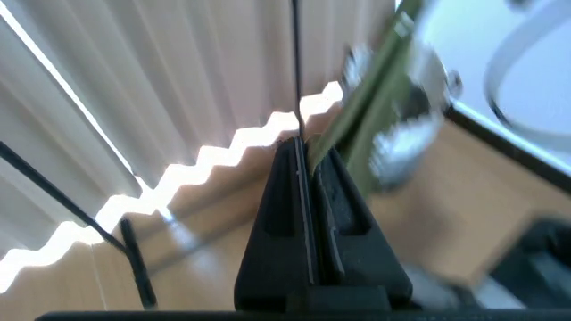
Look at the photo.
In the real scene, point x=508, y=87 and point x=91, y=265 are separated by 180.7 centimeters, point to point.
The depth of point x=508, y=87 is 120.0 centimeters.
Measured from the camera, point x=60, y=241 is 116.2 centimeters away.
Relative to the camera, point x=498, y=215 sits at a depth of 109.8 centimeters.
